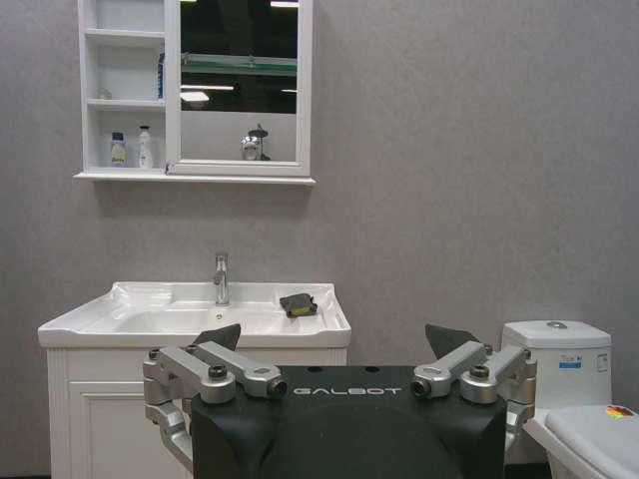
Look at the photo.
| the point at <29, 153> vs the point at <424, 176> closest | The point at <424, 176> |
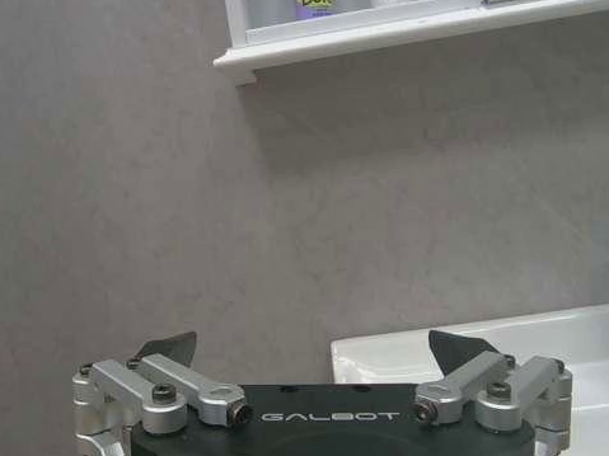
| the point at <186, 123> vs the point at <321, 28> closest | The point at <321, 28> |
